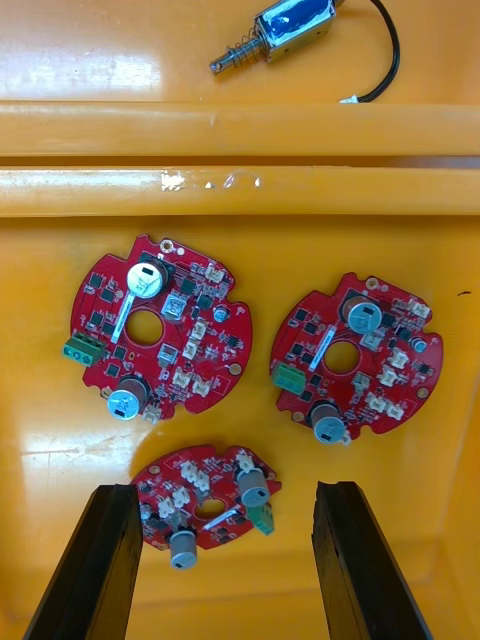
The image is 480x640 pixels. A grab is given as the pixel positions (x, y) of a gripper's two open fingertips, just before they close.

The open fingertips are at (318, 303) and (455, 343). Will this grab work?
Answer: Yes

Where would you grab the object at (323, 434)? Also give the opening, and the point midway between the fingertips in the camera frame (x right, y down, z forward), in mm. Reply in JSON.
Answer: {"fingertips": [[263, 410], [394, 446]], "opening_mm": 86, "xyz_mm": [58, 69, 227]}

